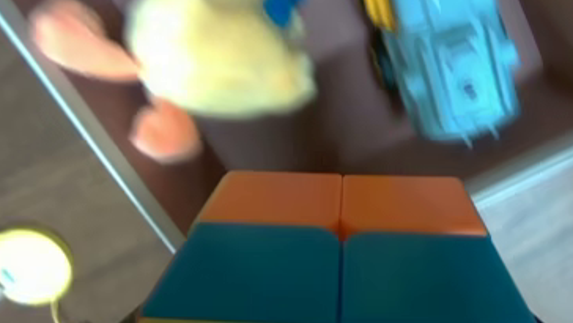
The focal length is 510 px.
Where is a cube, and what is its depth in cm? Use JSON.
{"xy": [339, 295], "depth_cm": 6.7}
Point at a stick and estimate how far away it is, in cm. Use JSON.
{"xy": [22, 267], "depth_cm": 30.9}
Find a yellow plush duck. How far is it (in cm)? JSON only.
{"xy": [221, 29], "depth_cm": 20.6}
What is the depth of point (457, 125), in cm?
22.0
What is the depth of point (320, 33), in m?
0.27
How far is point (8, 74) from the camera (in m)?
0.28
